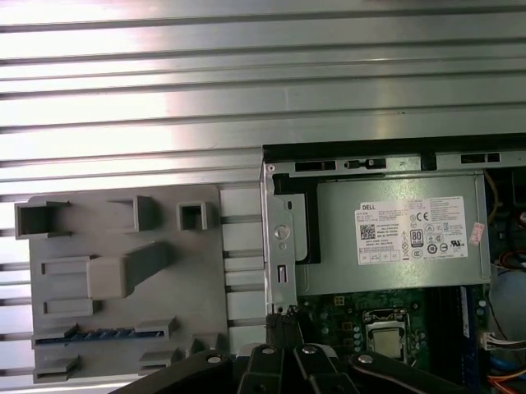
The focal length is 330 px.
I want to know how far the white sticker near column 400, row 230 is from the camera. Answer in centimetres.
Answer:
22.3
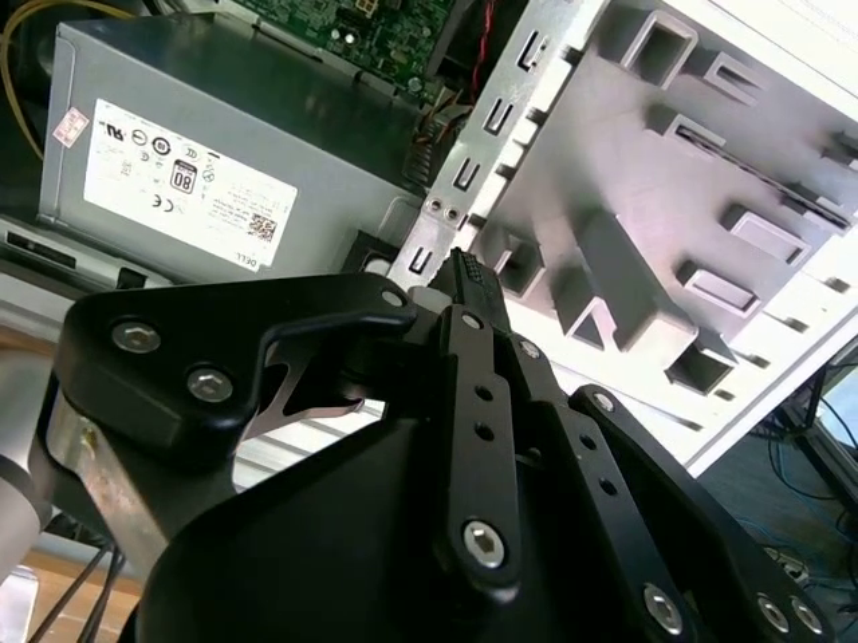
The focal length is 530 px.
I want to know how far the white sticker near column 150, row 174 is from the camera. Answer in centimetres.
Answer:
20.4
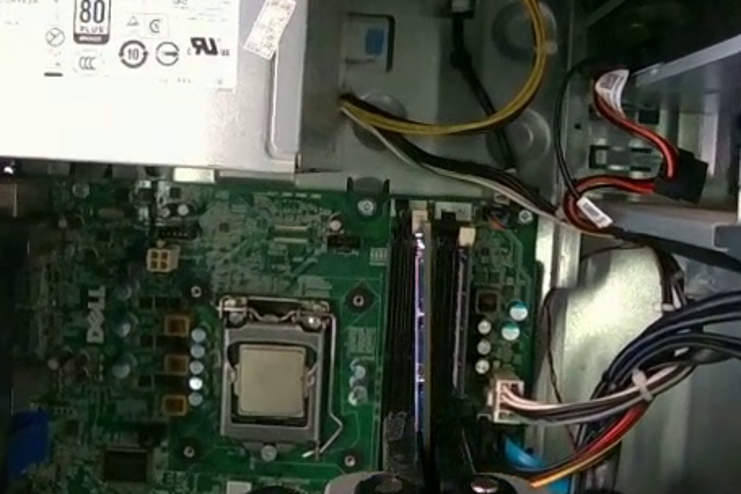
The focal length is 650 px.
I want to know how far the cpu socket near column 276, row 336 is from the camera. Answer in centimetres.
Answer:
29.2
